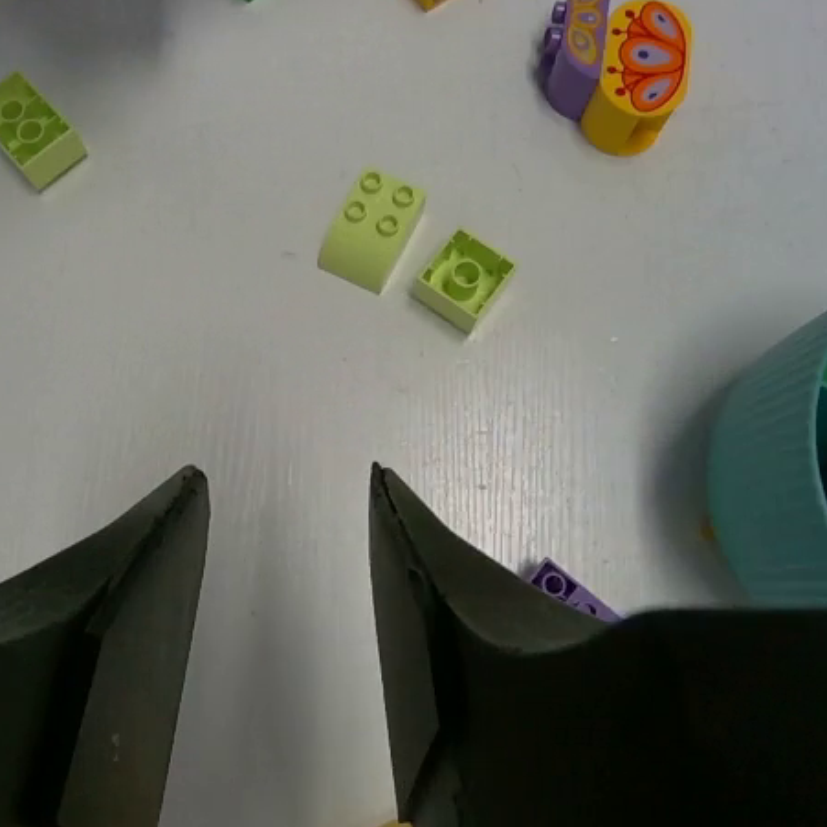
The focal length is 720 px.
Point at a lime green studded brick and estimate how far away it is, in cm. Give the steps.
Position in the image: (13, 114)
Edge pixels: (5, 151), (53, 109)
Size in the image = √((53 − 5)² + (151 − 109)²) = 64 px
True size ≈ 3.1 cm
Depth = focal length × true size ÷ size in the image = 720 × 3.1 ÷ 64 = 34.9 cm
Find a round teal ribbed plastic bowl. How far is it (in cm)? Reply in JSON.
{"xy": [776, 530], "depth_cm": 23.0}
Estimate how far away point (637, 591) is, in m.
0.294
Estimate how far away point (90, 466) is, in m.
0.320
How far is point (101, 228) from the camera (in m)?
0.349
